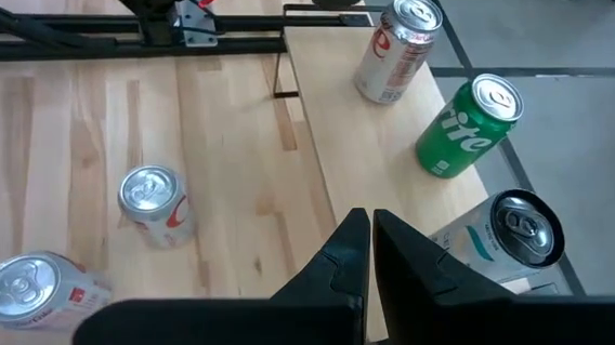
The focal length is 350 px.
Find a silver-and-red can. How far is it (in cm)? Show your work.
Position in the image: (392, 49)
Edge pixels: (371, 36), (425, 60)
Apparent size = sqrt((425 - 371)^2 + (60 - 36)^2) = 59 px
Actual size ≈ 6.5 cm
Distance = focal length * actual size / apparent size = 350 * 6.5 / 59 = 38.6 cm
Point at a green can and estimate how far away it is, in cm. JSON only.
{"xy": [466, 127], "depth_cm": 33.4}
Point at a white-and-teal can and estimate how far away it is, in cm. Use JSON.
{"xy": [515, 235], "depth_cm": 22.1}
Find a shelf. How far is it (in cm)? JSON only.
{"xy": [352, 160], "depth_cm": 40.2}
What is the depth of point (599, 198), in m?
1.805
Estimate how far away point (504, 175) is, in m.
1.730
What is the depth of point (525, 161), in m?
1.808
